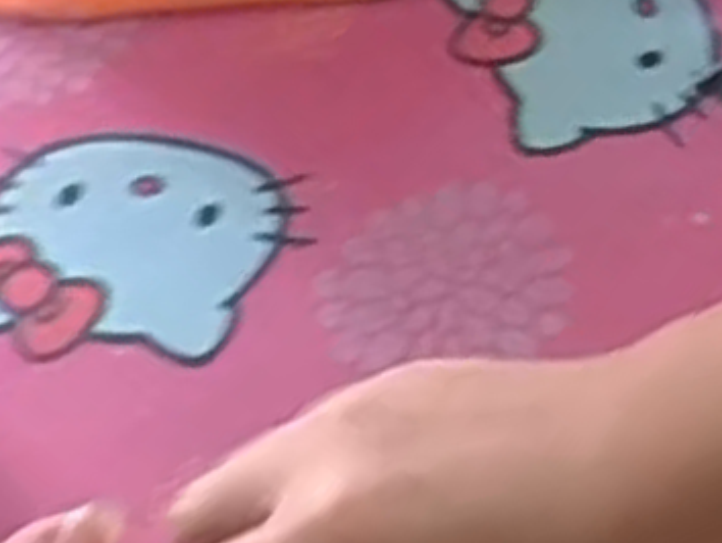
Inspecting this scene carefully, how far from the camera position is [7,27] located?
1.584 feet

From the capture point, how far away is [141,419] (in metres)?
0.42

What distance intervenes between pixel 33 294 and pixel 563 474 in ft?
0.62

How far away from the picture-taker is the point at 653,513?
30.5cm

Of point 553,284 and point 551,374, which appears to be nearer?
point 551,374

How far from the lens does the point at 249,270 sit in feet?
1.43

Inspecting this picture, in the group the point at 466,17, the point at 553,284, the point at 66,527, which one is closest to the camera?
the point at 66,527

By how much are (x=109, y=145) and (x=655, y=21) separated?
0.16 m

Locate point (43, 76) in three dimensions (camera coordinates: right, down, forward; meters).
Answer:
(-0.093, -0.058, 0.474)

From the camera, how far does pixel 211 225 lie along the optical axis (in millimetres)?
442

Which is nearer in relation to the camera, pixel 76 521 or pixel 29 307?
pixel 76 521

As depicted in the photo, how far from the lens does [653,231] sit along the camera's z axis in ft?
1.37

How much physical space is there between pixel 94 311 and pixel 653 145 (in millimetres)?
159

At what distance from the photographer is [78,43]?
47.7cm

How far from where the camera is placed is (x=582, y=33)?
0.45 meters

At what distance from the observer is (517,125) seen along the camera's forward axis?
17.37 inches

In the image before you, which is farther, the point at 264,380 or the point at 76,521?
the point at 264,380

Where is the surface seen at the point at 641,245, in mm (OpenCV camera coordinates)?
(75, -7, 416)

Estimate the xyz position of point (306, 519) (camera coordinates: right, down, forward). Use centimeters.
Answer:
(-0.9, 4.5, 29.7)

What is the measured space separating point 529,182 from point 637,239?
0.114 feet

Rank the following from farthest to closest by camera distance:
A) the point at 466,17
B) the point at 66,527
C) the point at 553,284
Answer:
the point at 466,17
the point at 553,284
the point at 66,527

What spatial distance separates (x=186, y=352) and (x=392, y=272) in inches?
2.28

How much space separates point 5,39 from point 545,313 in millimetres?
188
